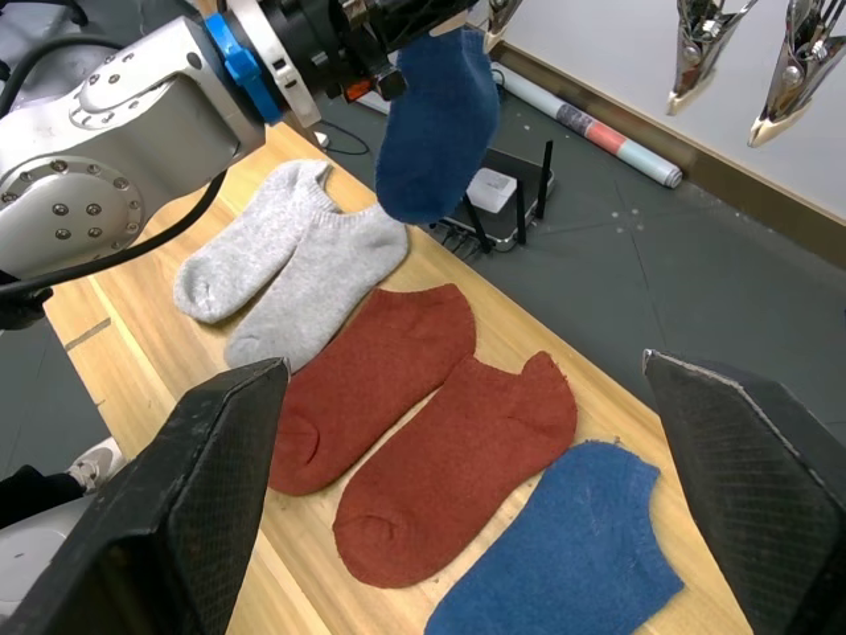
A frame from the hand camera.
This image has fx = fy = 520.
If the items were listed from top to bottom as they appear in the image, would the red sock at [495, 426] come before the metal clip?
Answer: No.
To protect a centred gripper from the metal clip, on which side should a bumper pad go, right or left?
Answer: Right.
If this photo were rotated 180 degrees, which would then sit nearer the top edge, the red sock at [495, 426] or the blue sock at [576, 568]?
Answer: The blue sock.
If the camera image were flipped horizontally, on which side of the blue sock at [576, 568] would the metal clip appear, left or right?
Answer: Left.
Turn the image upside down: which of the metal clip or the blue sock at [576, 568] would now appear lower?
Answer: The metal clip.
With equal real widths, which would appear wider in the image: the metal clip or the red sock at [495, 426]?
Answer: The metal clip.
